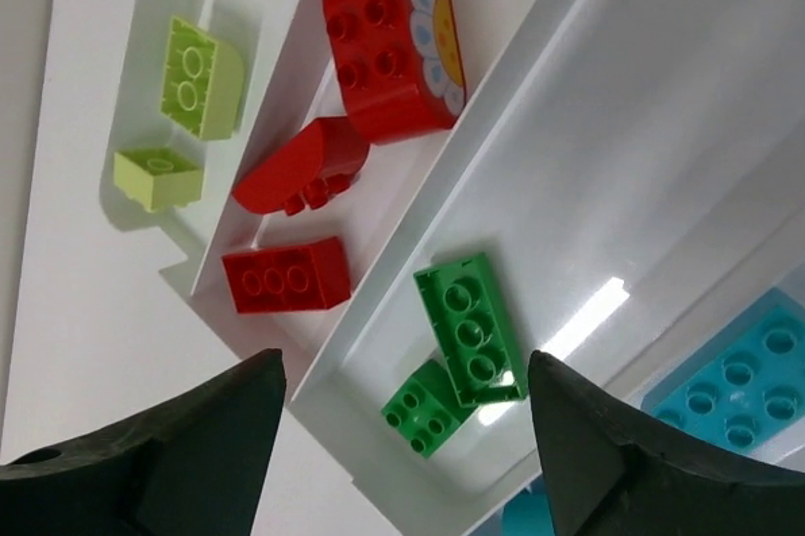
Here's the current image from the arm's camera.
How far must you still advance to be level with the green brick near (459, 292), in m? 0.064 m
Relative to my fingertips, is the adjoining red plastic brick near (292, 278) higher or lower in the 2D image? Higher
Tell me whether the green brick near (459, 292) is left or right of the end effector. Right
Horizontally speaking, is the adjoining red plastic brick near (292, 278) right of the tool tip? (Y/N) N
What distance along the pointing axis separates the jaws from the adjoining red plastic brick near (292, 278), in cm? 8.7 cm
